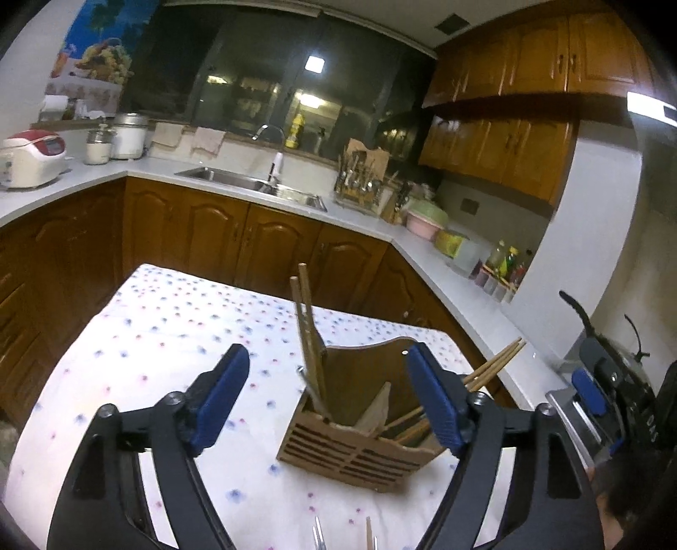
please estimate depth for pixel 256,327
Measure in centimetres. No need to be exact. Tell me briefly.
Looking through the camera, pixel 256,327 is about 45 centimetres away.
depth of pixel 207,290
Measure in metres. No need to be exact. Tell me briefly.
From the viewpoint of this photo, pixel 207,290 is 0.48 metres away.
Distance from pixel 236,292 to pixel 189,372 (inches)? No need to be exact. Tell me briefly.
The distance from pixel 189,372 to pixel 236,292 is 9 inches.
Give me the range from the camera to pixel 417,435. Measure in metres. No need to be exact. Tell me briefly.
From the viewpoint of this photo, pixel 417,435 is 0.23 metres away.
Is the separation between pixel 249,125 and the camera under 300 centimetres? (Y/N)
Y
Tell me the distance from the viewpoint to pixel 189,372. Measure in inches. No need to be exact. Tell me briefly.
The camera sees pixel 189,372 at a depth of 12 inches.
